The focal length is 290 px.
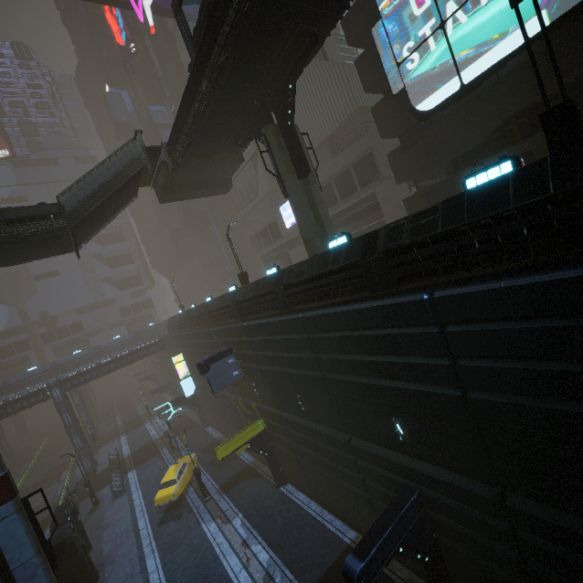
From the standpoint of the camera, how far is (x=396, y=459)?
429 inches

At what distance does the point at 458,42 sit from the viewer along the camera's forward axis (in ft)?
45.1

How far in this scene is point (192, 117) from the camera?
15.9m

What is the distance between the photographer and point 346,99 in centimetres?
2429

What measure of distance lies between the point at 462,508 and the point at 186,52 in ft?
179

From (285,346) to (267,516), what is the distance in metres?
12.2

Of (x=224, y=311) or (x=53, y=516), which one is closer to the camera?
(x=53, y=516)

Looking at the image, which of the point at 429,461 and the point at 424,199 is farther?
the point at 424,199

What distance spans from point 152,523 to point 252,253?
3769 centimetres

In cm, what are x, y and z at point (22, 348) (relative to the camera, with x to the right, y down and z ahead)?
(-5745, 1219, 6245)

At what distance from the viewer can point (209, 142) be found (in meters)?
18.2

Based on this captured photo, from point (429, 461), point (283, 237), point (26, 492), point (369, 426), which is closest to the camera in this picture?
point (429, 461)

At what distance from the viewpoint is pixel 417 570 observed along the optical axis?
492 inches

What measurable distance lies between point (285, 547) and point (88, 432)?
44.9m

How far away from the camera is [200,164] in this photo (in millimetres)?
20501

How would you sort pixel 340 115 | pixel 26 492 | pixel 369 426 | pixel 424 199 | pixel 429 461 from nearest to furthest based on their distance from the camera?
pixel 429 461 → pixel 369 426 → pixel 424 199 → pixel 340 115 → pixel 26 492

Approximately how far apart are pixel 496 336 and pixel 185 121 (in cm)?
1796

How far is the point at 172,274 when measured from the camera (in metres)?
72.8

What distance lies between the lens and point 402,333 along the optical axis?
870 centimetres

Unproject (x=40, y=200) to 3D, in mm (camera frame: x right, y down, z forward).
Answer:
(-58208, -21112, 67887)

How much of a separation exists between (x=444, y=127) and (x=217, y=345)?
20.4 m

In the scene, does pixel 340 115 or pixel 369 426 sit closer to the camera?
pixel 369 426

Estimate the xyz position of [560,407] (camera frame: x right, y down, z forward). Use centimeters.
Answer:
(570, 245, 619)
